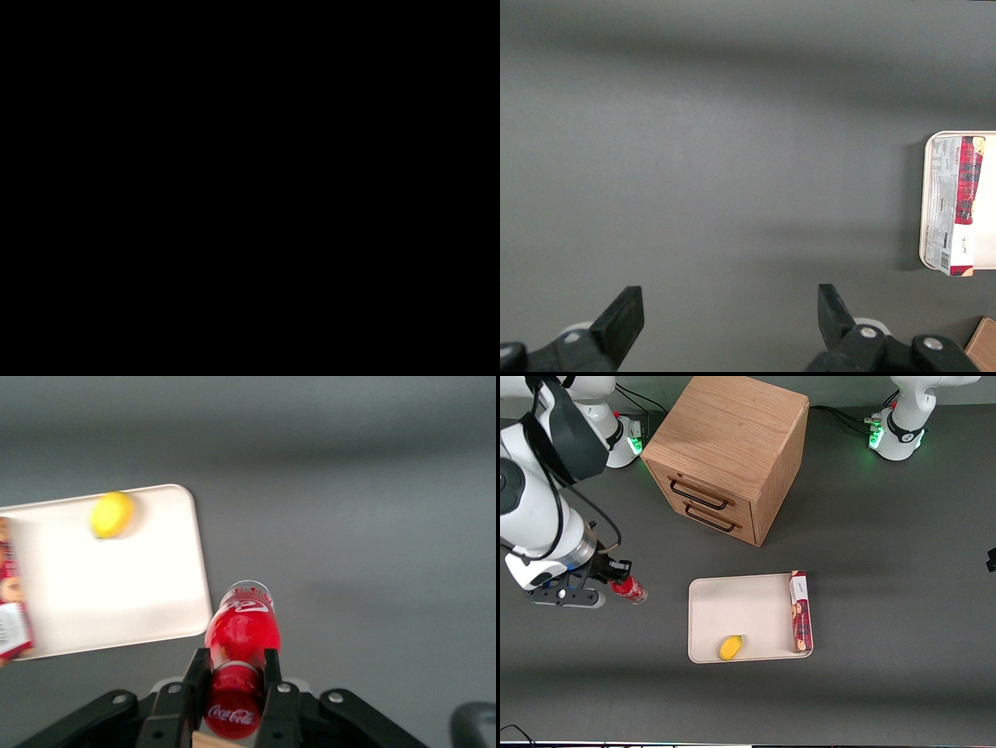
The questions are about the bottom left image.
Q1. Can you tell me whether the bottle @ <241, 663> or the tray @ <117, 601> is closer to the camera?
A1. The bottle

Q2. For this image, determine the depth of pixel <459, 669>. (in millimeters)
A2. 541 mm

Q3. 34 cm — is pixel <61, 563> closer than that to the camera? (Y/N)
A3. N

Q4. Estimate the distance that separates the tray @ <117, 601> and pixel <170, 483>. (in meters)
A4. 0.222 m

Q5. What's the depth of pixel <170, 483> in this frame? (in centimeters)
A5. 50.1 cm

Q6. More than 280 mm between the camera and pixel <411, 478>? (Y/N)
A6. Y

